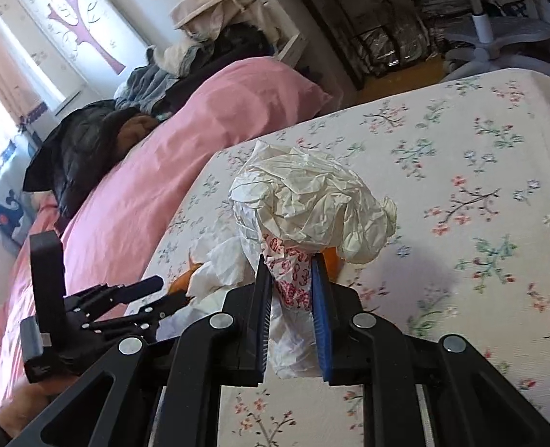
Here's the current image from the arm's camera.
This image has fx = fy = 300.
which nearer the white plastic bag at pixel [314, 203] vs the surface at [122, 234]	the white plastic bag at pixel [314, 203]
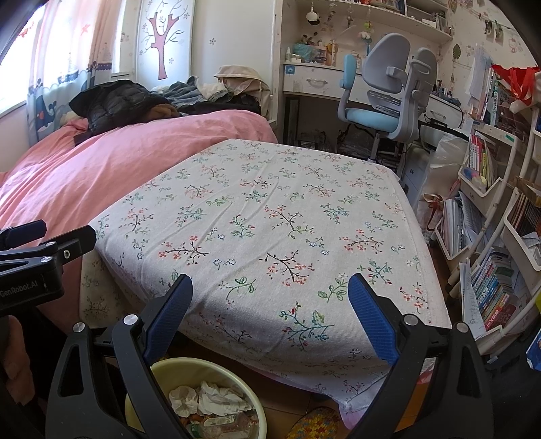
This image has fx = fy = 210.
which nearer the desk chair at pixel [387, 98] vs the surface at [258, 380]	the surface at [258, 380]
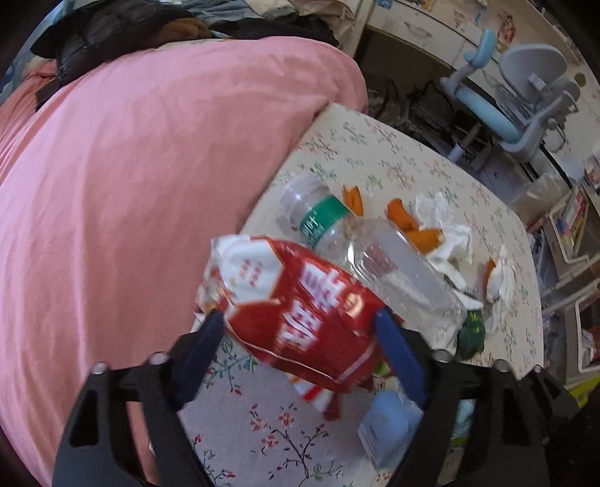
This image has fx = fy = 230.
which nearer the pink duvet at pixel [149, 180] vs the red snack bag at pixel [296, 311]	the red snack bag
